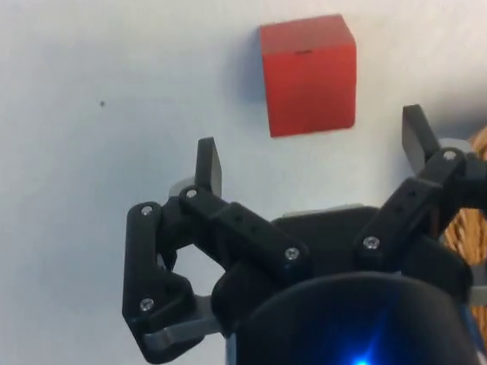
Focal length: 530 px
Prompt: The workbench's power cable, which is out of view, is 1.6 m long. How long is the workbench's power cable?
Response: The power cable is 1.6 m long.

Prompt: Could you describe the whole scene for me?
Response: A black two-fingered gripper reaches in from the bottom of the view, with a blue light glowing on its body. Ahead of it, a solid red block sits on a whitish surface that has a small dark speck on the left. At the right edge, part of a tan, woven-looking object is visible.

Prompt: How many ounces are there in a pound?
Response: 16 ounces

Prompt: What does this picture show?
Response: A black robotic gripper with its jaws open is near a red cube on a pale surface.

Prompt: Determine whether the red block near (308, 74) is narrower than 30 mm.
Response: No.

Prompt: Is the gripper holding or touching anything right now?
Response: No, its fingers are open and it isn't holding anything.

